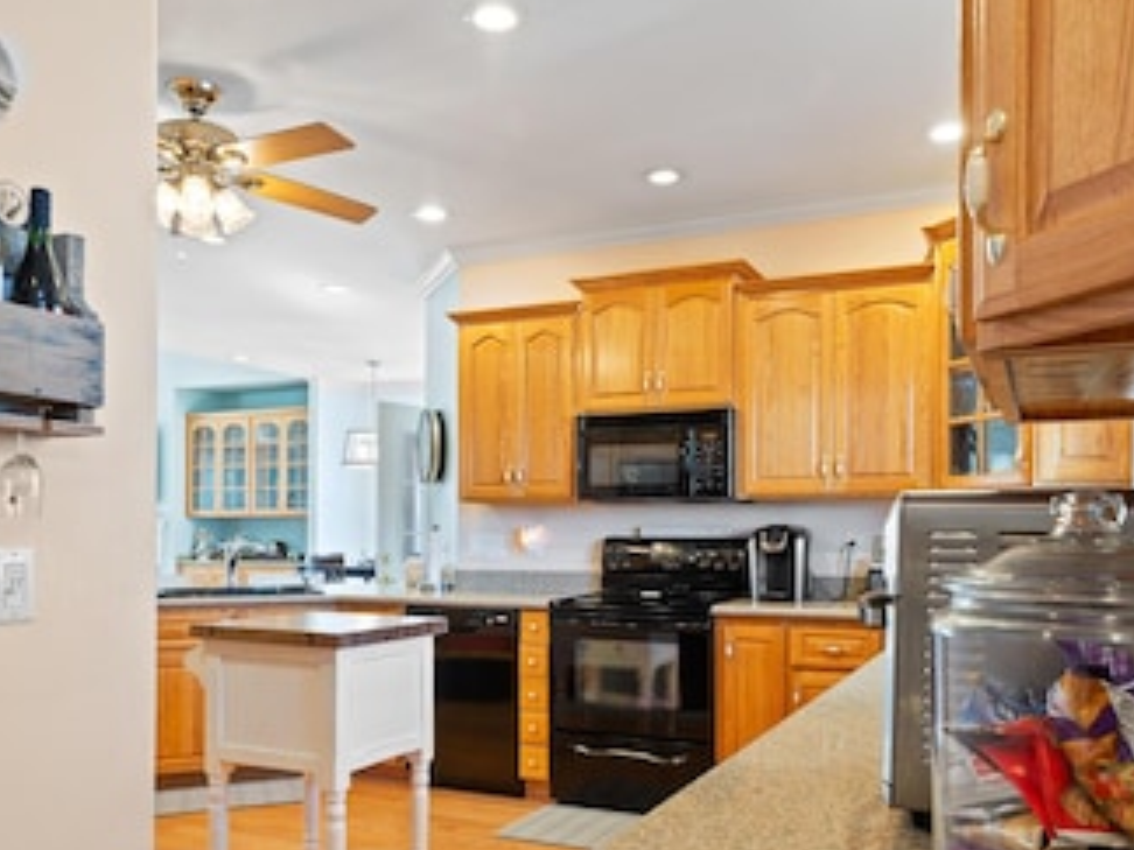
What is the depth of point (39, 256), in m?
1.51
